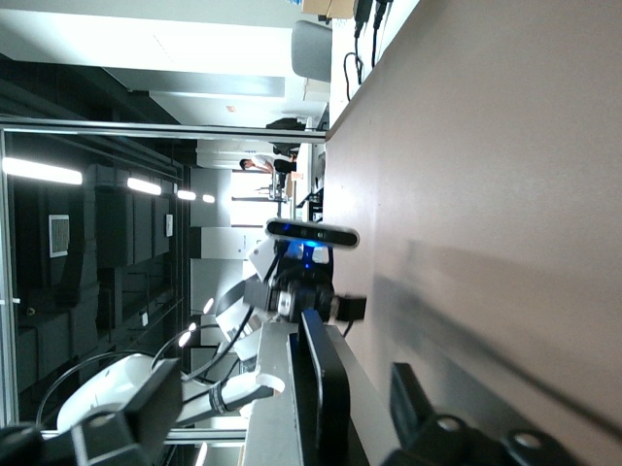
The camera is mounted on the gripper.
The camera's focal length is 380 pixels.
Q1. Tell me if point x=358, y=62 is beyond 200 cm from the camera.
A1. No.

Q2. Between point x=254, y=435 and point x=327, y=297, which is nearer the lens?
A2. Point x=254, y=435.

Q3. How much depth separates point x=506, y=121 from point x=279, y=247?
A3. About 16.4 cm.

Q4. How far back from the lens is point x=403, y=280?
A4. About 51.2 cm.

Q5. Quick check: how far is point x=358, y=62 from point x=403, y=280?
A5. About 56.1 cm.

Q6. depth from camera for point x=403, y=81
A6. About 52.3 cm.

